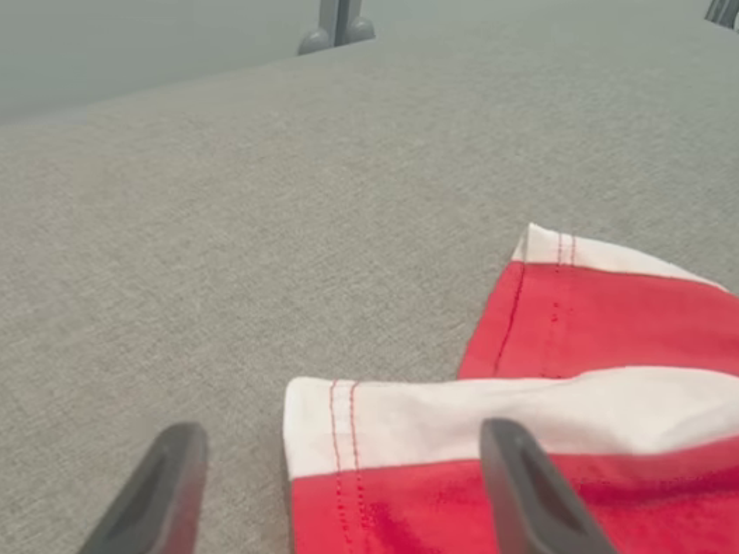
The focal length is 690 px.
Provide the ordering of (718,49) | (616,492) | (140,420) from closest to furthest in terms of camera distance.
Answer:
(616,492) → (140,420) → (718,49)

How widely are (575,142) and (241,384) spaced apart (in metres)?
0.224

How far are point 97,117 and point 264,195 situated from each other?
0.099 meters

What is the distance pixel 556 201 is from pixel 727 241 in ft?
0.242

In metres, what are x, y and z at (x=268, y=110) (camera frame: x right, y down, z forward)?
(-0.047, -0.076, 0.336)

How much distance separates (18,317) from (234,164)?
0.378 ft

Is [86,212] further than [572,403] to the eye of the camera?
Yes

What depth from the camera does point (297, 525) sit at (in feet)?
0.496

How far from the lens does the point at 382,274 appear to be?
9.56 inches

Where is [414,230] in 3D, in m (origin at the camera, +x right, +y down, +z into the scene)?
(0.016, -0.017, 0.266)

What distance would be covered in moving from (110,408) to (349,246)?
0.106 metres

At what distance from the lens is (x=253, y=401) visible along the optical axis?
0.625ft

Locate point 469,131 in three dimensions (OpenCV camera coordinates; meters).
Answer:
(0.046, -0.067, 0.340)

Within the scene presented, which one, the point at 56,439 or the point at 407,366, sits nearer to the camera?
the point at 56,439

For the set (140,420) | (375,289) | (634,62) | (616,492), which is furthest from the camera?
(634,62)

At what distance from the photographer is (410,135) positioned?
0.330 m

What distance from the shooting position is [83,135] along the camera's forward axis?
30.2 centimetres

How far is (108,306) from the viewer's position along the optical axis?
21.3 cm

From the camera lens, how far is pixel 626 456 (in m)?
0.157

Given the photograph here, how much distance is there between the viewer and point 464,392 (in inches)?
6.77

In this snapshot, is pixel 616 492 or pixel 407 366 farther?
pixel 407 366

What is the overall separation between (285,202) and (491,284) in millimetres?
85

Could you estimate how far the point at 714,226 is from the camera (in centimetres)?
30.3
